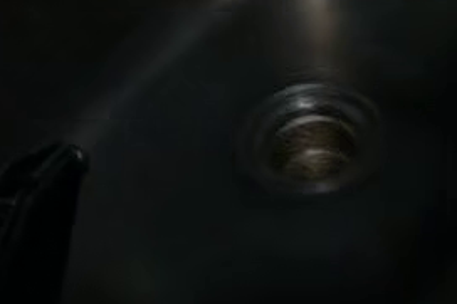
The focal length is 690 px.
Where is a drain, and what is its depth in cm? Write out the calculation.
Pixel: (308, 141)
Endpoints: (241, 139), (378, 139)
Size in the image = 378 - 241 = 137 px
Physical size: about 10.4 cm
Distance = focal length * physical size / size in the image = 690 * 10.4 / 137 = 52.4 cm
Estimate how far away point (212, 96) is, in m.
0.560
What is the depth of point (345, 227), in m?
0.463
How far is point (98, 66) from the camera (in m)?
0.545
